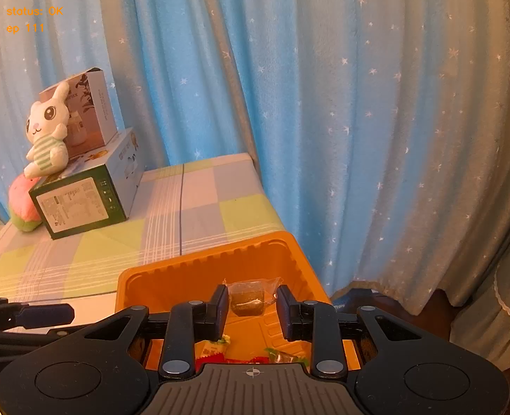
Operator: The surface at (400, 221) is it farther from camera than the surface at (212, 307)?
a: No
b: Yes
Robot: b
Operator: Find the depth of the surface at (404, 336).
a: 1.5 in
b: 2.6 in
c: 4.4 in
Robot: b
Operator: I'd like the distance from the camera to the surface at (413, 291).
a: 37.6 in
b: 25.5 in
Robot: a
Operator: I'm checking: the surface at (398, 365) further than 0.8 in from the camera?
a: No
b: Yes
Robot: b
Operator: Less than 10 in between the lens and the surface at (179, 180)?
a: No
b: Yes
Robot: a
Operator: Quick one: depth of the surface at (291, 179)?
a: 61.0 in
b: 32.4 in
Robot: b
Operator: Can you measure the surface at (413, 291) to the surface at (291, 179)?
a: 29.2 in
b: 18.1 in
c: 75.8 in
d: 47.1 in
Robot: a
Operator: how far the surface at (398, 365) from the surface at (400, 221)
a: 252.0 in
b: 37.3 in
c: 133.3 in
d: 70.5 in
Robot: b
